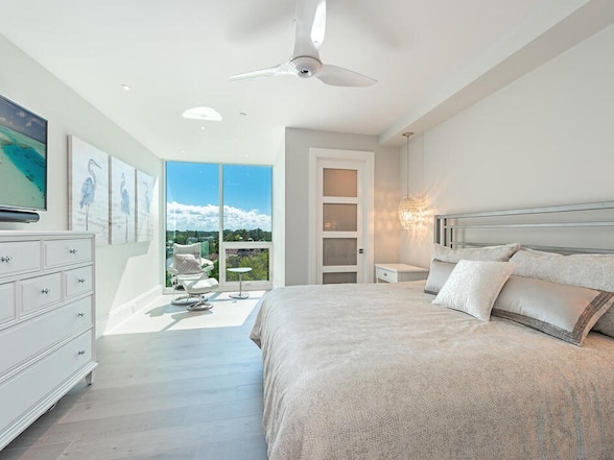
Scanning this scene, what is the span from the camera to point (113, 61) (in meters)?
2.21

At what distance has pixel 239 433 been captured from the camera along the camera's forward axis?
166cm

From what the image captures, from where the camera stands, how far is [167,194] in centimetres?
535

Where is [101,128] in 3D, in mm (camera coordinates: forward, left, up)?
(3211, 2391, 1175)

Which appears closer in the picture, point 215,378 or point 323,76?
point 323,76

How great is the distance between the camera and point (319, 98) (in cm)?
284

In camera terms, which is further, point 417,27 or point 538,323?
point 417,27

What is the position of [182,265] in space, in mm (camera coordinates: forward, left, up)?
(4579, 2085, -599)

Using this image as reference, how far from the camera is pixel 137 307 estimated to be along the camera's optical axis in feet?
13.3

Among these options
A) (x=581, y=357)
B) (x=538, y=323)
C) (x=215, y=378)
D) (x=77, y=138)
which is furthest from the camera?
(x=77, y=138)

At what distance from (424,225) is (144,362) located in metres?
3.38

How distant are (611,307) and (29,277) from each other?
3062mm

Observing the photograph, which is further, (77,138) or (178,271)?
(178,271)

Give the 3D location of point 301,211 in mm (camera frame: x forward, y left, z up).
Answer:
(3706, 79, 248)

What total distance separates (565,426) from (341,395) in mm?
852

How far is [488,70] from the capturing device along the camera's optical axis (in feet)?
6.88

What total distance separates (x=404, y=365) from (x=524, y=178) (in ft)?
6.68

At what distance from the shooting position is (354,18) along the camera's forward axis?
1775 millimetres

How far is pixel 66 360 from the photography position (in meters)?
1.87

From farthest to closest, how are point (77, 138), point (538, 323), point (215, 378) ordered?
point (77, 138), point (215, 378), point (538, 323)

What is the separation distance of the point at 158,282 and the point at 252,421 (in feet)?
13.6

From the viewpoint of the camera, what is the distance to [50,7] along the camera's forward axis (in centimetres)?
168

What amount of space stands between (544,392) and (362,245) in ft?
9.78
